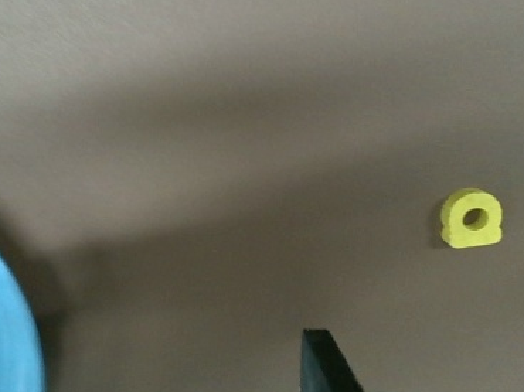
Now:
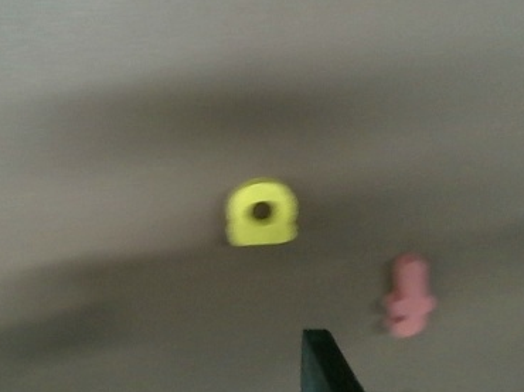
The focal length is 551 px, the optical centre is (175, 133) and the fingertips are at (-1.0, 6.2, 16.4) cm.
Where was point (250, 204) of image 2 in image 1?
[464, 212]
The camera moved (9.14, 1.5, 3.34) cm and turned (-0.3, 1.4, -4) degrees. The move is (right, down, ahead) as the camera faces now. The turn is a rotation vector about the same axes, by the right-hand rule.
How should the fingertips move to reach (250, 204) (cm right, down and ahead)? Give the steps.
In image 1: (464, 212)
Lens distortion: small
Without the rotation = (464, 212) rotated by (0.3, -1.4, 4) degrees = (441, 227)
Disparity in x = 441 - 250 = 191 px
Pixels from centre = 441 - 175 = 266 px
Depth = (focal length * move right - pixels from centre * move ahead) / disparity = (551 * 9.14 - 266 * 3.34) / 191 = (5036.14 - 888.44) / 191 = 4147.7 / 191 = 21.7 cm
Right of the camera = (x - centre x) * depth / focal length = (250 - 175) * 21.7 / 551 = 3.0 cm
Down from the camera = (y - centre y) * depth / focal length = (204 - 133) * 21.7 / 551 = 2.8 cm
From the fingertips = (right, down, depth) - fingertips = (3.0, 2.8, 21.7) - (-1.0, 6.2, 16.4) = (4.0, -3.4, 5.3) cm
Is that point where the fingertips would close? no
